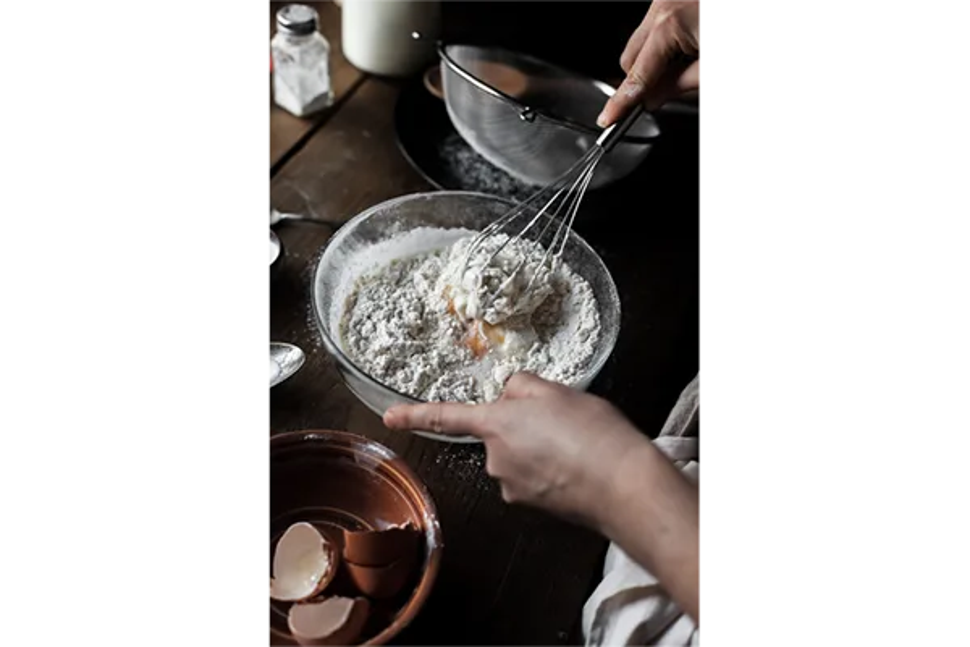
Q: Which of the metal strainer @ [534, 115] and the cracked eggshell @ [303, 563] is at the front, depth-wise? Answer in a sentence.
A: Comparing the metal strainer @ [534, 115] with the cracked eggshell @ [303, 563], the nearer to the camera is the cracked eggshell.
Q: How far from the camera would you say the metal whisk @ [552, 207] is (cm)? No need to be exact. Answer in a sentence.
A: The camera is separated from the metal whisk @ [552, 207] by 119 centimetres.
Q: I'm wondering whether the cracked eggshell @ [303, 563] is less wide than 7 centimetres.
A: Yes
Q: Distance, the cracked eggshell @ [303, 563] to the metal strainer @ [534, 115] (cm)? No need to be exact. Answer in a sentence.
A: Taking depth into account, the cracked eggshell @ [303, 563] and the metal strainer @ [534, 115] are 43 centimetres apart.
